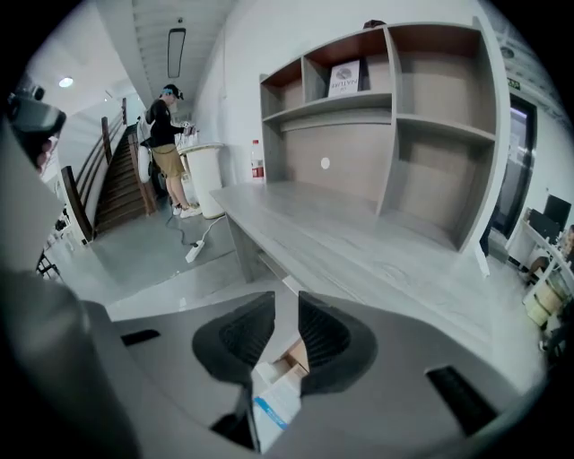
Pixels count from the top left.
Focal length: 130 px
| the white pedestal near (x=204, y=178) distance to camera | 1207 mm |
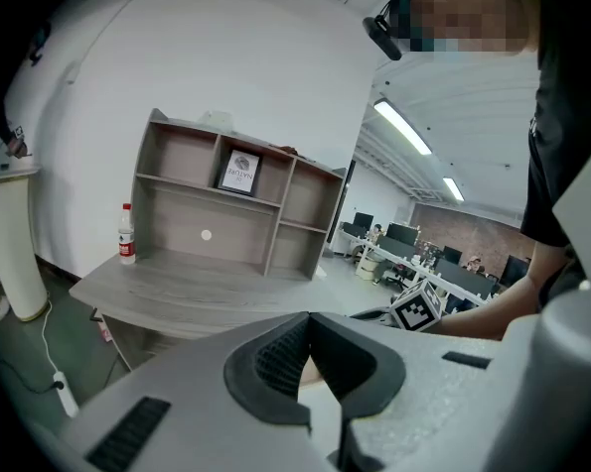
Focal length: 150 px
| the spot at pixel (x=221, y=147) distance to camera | 514 mm |
